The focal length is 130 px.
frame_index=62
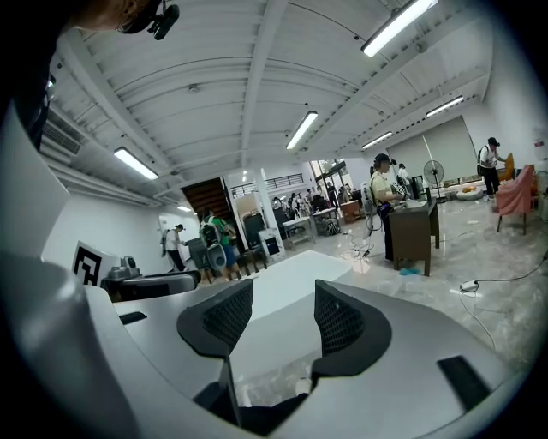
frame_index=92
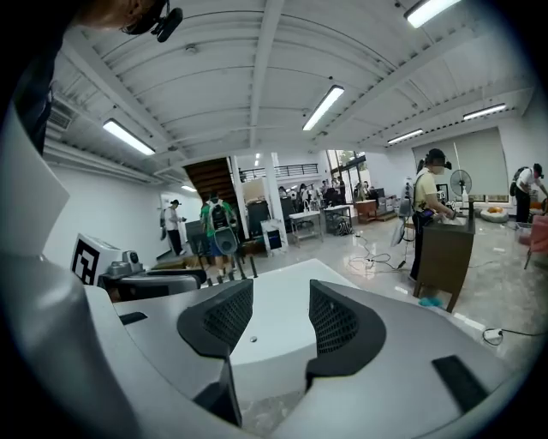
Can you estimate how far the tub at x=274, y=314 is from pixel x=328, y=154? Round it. 6.0 m
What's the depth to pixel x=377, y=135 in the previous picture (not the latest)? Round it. 3.4 m
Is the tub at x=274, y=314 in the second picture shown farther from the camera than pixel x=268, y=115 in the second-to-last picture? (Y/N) N
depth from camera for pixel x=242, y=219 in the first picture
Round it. 3.8 m
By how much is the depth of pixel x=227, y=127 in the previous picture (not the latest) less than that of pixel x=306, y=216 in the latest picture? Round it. 1.1 m
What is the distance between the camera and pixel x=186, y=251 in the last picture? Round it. 3.5 m
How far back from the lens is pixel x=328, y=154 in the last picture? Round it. 5.2 m
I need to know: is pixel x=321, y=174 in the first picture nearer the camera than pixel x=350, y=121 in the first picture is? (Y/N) N
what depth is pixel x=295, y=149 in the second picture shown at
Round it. 3.5 m
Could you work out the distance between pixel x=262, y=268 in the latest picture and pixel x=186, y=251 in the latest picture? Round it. 2.8 m
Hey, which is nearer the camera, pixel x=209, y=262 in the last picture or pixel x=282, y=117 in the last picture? pixel x=282, y=117 in the last picture
